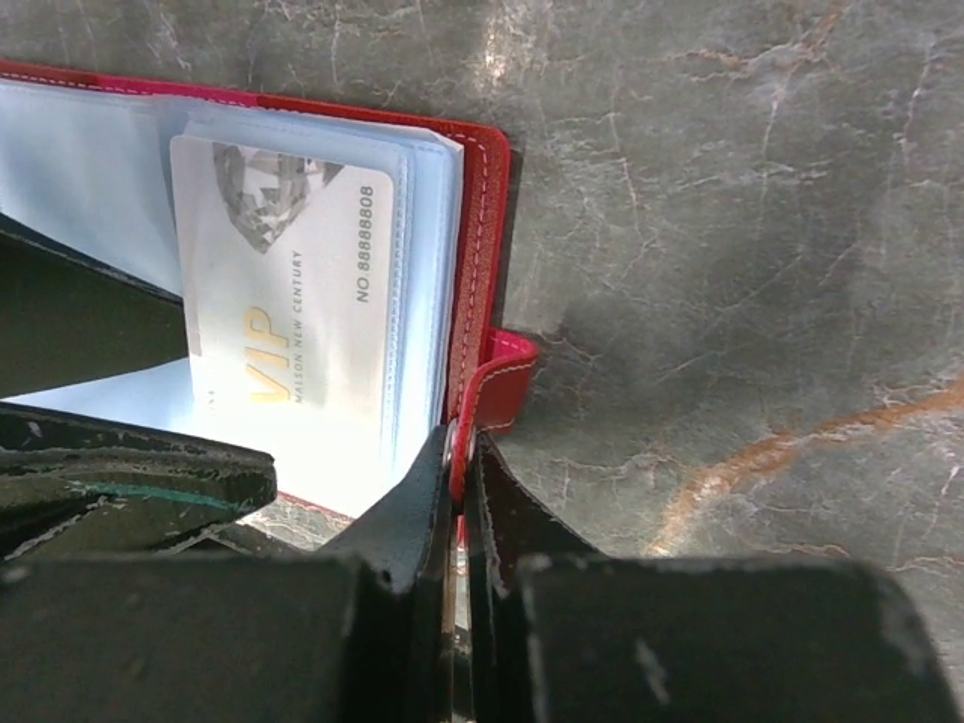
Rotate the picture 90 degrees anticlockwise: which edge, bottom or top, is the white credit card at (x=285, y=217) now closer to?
bottom
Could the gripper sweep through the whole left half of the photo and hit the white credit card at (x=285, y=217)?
yes
